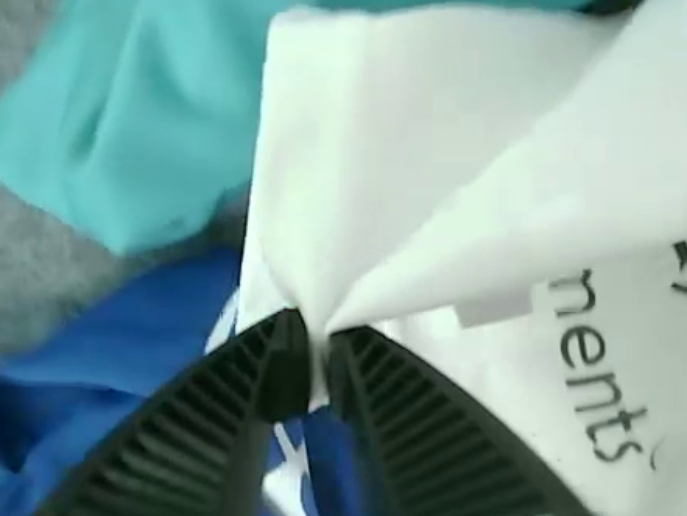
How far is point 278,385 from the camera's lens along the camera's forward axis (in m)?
0.119

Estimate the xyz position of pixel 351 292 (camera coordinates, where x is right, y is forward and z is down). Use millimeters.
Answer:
(1, 130, 6)

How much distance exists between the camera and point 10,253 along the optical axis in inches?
8.86

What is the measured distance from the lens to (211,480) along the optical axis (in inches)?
3.59

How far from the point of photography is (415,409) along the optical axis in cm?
10.4

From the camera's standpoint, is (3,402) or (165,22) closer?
(165,22)

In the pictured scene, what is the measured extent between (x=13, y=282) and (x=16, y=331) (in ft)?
0.053

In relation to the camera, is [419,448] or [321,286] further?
[321,286]

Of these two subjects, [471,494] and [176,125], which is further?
[176,125]

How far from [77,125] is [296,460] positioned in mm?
95

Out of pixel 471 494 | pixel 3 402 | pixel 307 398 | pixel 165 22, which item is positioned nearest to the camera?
pixel 471 494

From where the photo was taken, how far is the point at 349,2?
0.160m

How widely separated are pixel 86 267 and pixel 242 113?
0.090 m

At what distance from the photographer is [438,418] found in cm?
10.1

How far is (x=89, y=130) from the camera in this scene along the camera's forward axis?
16.4 cm

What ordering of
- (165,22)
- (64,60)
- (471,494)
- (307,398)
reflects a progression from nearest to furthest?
(471,494) → (307,398) → (165,22) → (64,60)

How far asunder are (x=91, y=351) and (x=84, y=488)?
109 mm

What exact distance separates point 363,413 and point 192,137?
0.088 m

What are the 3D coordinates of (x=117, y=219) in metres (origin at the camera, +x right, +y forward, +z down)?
(-0.054, 0.169, -0.009)

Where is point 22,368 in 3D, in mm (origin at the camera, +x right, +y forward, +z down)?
(-89, 199, 30)

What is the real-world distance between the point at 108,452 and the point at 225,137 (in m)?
0.090

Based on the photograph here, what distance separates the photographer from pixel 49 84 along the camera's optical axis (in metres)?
0.183

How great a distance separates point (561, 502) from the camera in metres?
0.085
